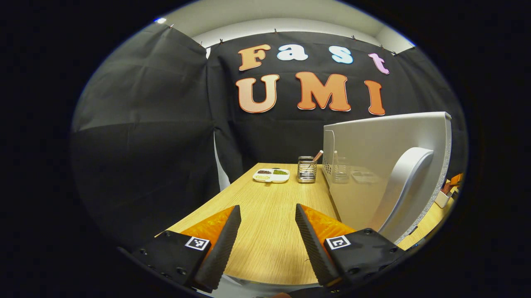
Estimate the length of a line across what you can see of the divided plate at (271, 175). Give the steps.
True size ≈ 17.0 cm
Opposite edges: (252, 175), (289, 175)
Size in pixels = 289 − 252 = 37 px
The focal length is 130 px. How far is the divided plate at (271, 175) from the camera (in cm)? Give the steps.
Depth = focal length × true size ÷ size in pixels = 130 × 17.0 ÷ 37 = 59.7 cm
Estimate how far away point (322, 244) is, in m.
0.063
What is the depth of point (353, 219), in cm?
18.4
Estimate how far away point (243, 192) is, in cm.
45.5
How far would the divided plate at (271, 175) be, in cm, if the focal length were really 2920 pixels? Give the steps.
Depth = focal length × true size ÷ size in pixels = 2920 × 17.0 ÷ 37 = 1341.6 cm
